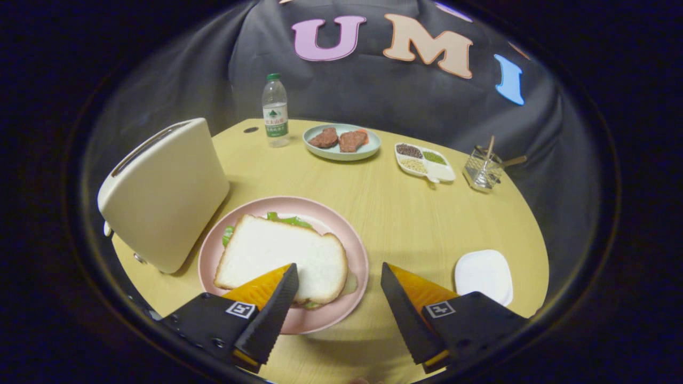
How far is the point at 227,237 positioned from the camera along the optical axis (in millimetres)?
193

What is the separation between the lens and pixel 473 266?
0.202 metres

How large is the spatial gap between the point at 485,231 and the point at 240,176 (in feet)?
1.759

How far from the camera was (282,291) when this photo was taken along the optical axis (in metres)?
0.099

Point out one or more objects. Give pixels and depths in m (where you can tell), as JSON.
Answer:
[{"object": "white bread slice", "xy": [280, 256], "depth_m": 0.173}, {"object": "pink plate", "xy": [341, 234]}, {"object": "small white square tray", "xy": [483, 274], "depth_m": 0.187}, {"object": "water bottle", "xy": [275, 111]}, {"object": "cream toaster", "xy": [165, 192]}]

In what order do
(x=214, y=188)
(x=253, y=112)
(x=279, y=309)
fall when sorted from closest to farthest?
1. (x=279, y=309)
2. (x=214, y=188)
3. (x=253, y=112)

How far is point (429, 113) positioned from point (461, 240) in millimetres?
591

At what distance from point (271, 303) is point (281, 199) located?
0.194 metres

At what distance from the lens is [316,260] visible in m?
0.175

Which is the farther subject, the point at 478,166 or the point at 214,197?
the point at 478,166

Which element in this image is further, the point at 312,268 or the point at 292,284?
the point at 312,268

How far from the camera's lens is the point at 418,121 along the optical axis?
61.3cm

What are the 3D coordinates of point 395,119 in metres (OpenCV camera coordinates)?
(0.202, -0.379, 0.635)

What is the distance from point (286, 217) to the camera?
243 mm

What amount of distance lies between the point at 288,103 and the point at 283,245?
0.773 m

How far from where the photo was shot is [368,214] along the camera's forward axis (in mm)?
284

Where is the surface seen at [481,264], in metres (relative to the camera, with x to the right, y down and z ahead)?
(0.222, 0.123, 0.203)

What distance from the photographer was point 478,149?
0.374 meters
